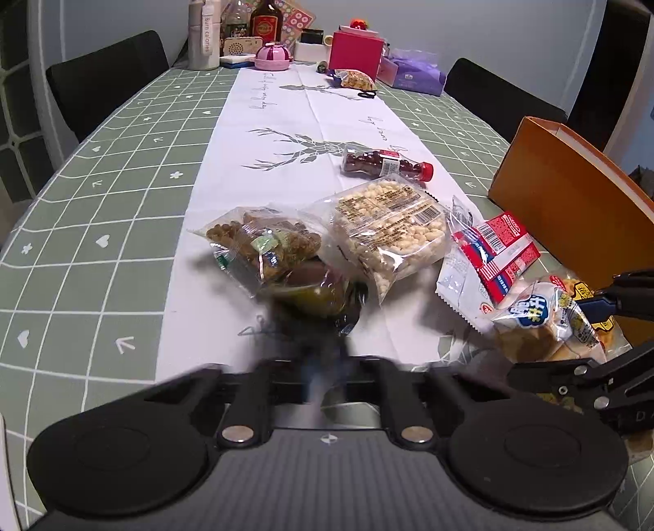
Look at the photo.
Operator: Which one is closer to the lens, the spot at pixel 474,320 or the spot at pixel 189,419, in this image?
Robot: the spot at pixel 189,419
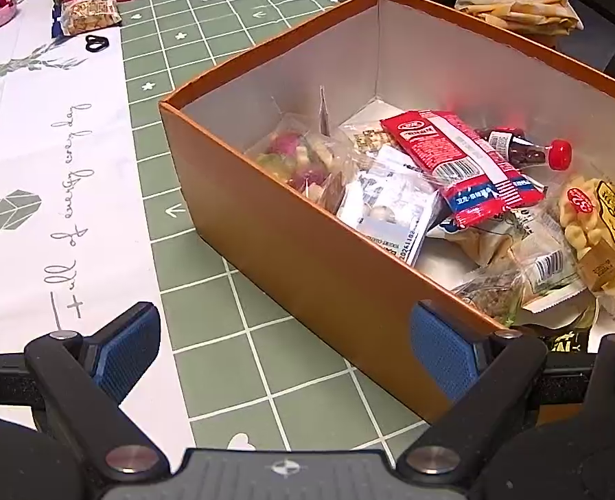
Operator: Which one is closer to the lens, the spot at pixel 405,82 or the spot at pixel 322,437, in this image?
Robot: the spot at pixel 322,437
